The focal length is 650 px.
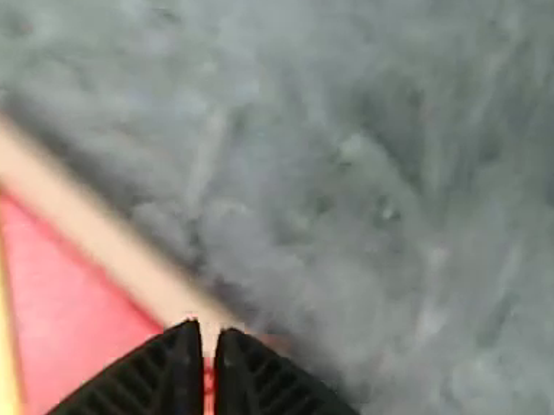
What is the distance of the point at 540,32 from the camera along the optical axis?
0.147 meters

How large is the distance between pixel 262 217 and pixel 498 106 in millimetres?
59

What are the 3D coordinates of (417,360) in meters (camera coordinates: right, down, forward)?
(0.035, 0.039, 0.164)

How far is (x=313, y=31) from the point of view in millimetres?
148

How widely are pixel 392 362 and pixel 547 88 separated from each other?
0.242 feet

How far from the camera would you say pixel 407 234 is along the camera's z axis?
0.157 m

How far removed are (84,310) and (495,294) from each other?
9.9 centimetres

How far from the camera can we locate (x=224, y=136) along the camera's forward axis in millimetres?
153

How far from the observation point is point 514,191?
15.4 centimetres

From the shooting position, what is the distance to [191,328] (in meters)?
0.125

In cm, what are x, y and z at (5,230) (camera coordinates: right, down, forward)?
(-6.3, 0.5, 14.9)

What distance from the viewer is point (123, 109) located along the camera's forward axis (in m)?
0.152

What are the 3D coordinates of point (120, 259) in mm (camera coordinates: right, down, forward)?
(-37, 12, 151)

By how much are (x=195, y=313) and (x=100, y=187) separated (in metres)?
0.038

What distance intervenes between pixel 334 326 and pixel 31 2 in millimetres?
104

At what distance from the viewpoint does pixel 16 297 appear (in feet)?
0.501

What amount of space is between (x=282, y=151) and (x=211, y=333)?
0.047 meters

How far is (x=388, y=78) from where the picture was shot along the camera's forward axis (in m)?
0.149
